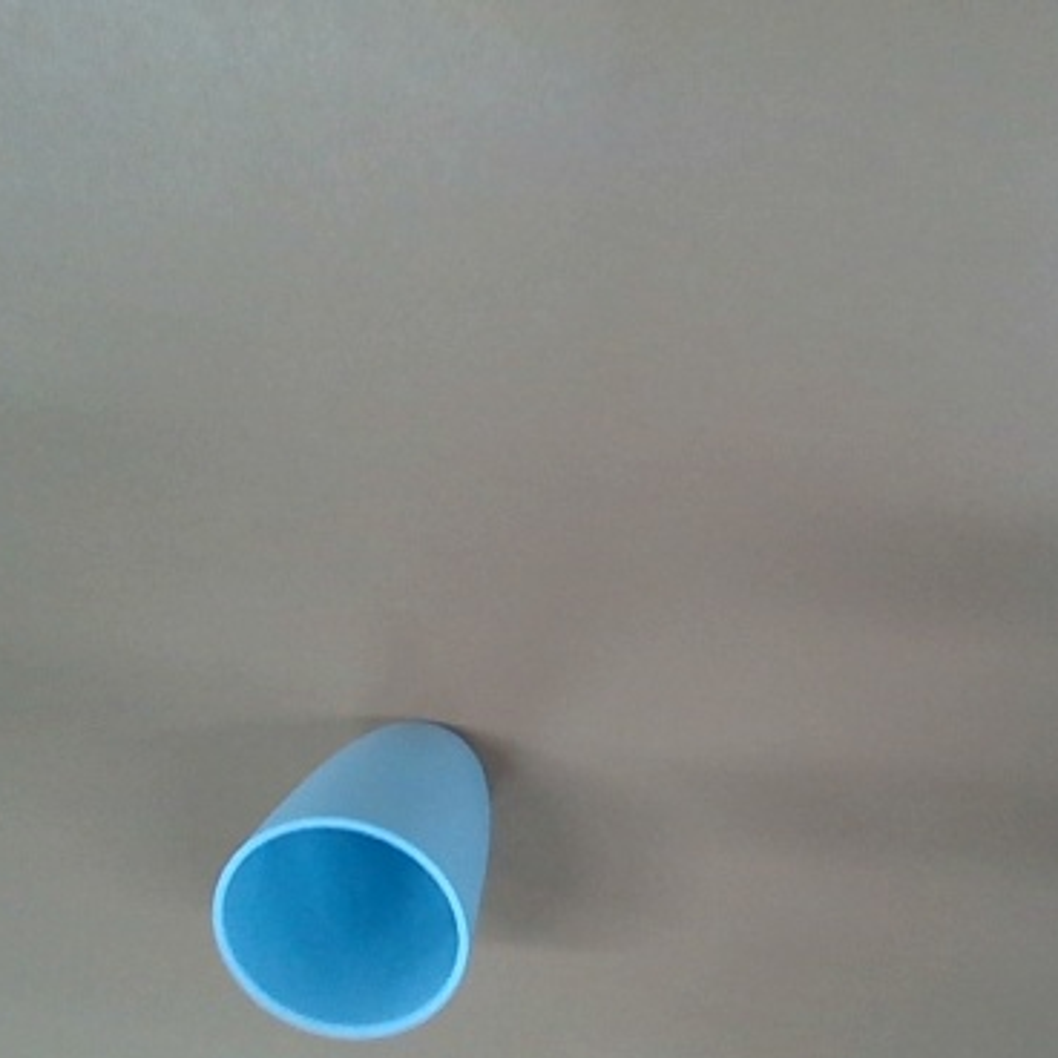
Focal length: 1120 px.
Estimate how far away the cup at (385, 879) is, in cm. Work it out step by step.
Actual span ~ 11.0 cm
Edges: (266, 1006), (485, 774)
Span in the image = sqrt((485 - 266)**2 + (1006 - 774)**2) = 319 px
Distance = focal length * actual span / span in the image = 1120 * 11.0 / 319 = 38.6 cm
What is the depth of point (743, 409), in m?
0.38
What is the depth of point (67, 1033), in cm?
48.3
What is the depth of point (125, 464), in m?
0.39
